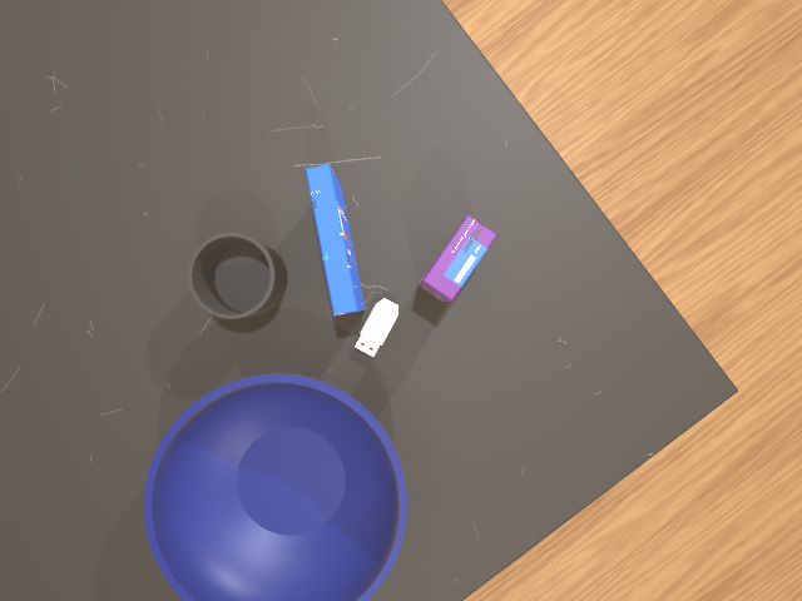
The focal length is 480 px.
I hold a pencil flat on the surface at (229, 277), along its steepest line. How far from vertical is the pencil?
90°

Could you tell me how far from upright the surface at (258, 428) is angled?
66°

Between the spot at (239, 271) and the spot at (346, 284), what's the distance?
9.3 cm

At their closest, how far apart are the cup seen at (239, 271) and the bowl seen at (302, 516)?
3.4 cm

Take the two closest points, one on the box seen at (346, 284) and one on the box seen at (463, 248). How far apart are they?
3.7 cm

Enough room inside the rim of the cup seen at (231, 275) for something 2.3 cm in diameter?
Yes

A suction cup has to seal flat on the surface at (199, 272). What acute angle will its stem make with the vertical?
89°

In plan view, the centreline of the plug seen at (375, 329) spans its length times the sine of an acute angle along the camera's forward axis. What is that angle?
62°

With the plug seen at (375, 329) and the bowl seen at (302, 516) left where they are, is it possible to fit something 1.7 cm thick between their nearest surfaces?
Yes

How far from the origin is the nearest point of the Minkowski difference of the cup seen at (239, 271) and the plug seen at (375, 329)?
5.6 cm

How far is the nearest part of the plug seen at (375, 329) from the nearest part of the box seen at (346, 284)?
0.4 cm

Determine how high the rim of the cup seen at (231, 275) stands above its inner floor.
3.3 cm

